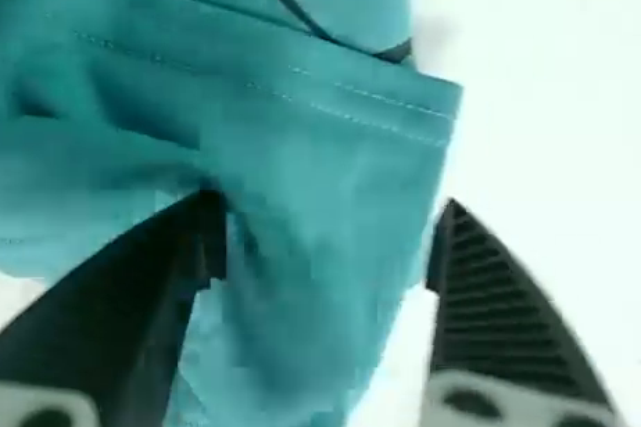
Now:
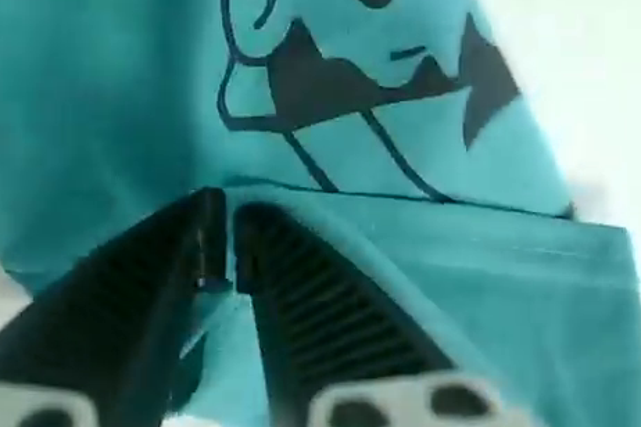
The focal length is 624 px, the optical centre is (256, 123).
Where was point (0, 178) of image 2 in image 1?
out of view
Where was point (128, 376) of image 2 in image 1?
on the gripper
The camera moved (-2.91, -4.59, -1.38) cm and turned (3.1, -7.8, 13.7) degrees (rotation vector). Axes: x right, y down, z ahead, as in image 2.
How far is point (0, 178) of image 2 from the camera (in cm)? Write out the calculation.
Same point in image 1: out of view, so can't triangulate
Depth ~ 15.7 cm
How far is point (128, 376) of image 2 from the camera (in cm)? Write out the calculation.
Same point in image 1: it moves with the camera, so can't triangulate
Depth ~ 8.3 cm
